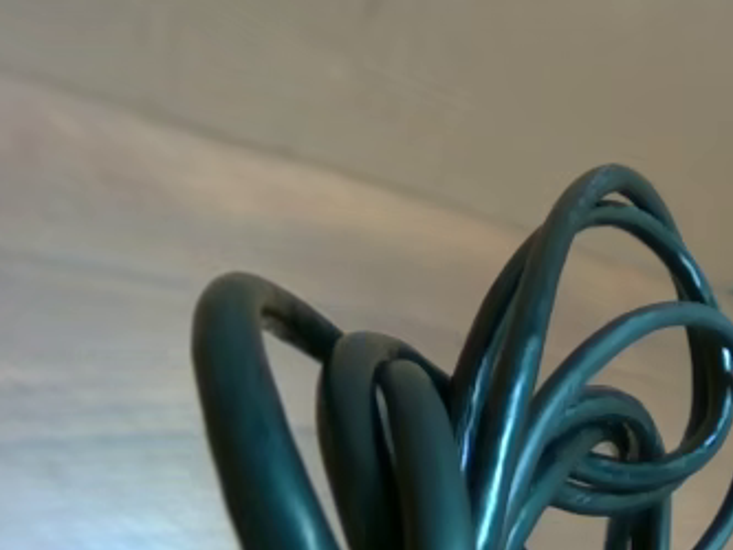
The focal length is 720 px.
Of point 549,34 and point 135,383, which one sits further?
point 549,34

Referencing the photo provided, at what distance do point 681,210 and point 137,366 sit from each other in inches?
24.41

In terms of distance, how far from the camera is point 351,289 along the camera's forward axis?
0.646 metres

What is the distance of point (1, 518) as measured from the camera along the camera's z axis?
43.1 centimetres

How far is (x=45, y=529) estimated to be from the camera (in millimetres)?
437

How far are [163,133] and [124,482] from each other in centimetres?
30.9

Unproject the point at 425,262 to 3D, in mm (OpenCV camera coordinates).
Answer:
(61, -12, 710)

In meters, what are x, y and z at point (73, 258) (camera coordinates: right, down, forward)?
(-0.204, -0.010, 0.544)

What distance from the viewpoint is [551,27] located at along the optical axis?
60.3cm

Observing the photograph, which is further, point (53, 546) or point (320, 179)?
point (320, 179)

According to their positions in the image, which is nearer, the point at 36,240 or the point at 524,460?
the point at 524,460

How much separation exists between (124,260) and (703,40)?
522mm

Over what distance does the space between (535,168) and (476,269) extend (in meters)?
0.122

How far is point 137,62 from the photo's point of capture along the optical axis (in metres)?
0.612

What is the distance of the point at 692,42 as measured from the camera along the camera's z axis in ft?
2.035

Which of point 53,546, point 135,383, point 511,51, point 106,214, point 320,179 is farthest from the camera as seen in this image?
point 320,179

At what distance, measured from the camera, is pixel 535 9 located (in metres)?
0.589

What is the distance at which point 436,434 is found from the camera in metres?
0.089

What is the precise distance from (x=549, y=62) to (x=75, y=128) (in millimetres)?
396

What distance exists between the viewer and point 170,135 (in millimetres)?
649

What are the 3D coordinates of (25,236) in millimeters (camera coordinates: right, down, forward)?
(-233, -25, 537)

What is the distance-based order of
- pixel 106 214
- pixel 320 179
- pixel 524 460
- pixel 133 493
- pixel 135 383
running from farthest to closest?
pixel 320 179
pixel 106 214
pixel 135 383
pixel 133 493
pixel 524 460

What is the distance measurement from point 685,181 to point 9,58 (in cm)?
65.0
